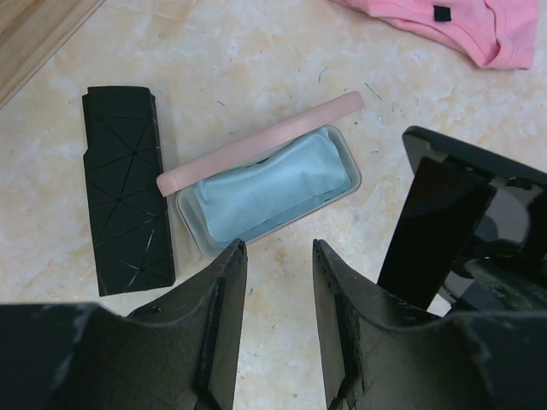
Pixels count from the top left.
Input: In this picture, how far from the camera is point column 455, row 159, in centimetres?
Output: 8.2
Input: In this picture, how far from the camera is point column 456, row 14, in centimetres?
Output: 33.5
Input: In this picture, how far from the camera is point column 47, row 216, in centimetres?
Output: 27.7
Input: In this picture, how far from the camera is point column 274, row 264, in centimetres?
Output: 30.5
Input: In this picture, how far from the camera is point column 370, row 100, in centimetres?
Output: 33.4
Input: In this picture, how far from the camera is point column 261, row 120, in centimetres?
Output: 31.4
